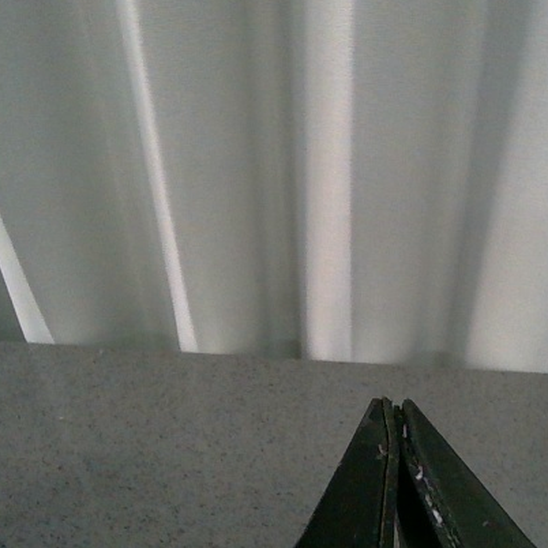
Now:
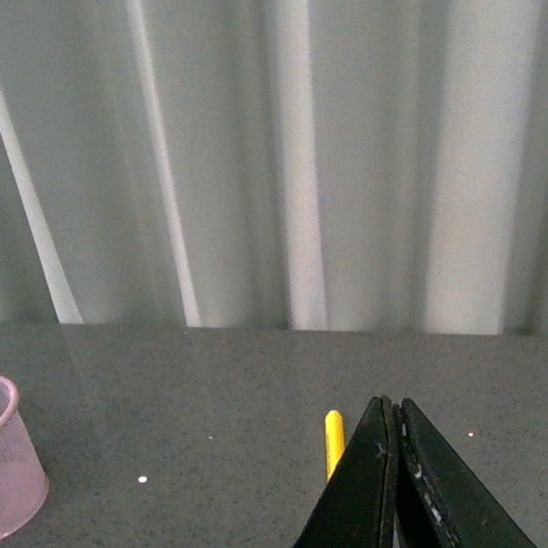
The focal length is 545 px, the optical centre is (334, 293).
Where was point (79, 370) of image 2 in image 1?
[45, 409]
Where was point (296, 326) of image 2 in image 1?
[313, 356]
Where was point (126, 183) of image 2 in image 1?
[107, 176]
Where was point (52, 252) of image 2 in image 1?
[14, 260]
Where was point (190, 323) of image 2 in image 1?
[184, 348]
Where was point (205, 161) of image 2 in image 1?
[207, 153]
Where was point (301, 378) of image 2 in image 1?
[323, 429]
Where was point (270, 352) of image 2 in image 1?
[283, 391]
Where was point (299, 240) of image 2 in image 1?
[323, 256]
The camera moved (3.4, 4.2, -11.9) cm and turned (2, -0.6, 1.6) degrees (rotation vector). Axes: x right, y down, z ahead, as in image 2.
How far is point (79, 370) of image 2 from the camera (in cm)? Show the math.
Same point in image 1: (45, 409)
Lens distortion: small
With the camera's turn undone = (45, 409) rotated by (-2, 0.6, -1.6) degrees = (54, 436)
Disparity in y = 436 - 370 = 66 px
Pixels from centre = 436 - 293 = 143 px
Depth = (focal length · move down - pixels from centre · move ahead) / disparity = (545 · 4.2 - 143 · (-11.9)) / 66 = (2289 - (-1701.7)) / 66 = 3990.7 / 66 = 60.5 cm
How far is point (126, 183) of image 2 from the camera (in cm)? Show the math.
Same point in image 1: (107, 176)
Lens distortion: small
With the camera's turn undone = (107, 176) rotated by (-2, 0.6, -1.6) degrees = (112, 202)
Disparity in y = 202 - 183 = 19 px
Pixels from centre = 202 - 293 = -91 px
Depth = (focal length · move down - pixels from centre · move ahead) / disparity = (545 · 4.2 - (-91) · (-11.9)) / 19 = (2289 - 1082.9) / 19 = 1206.1 / 19 = 63.5 cm
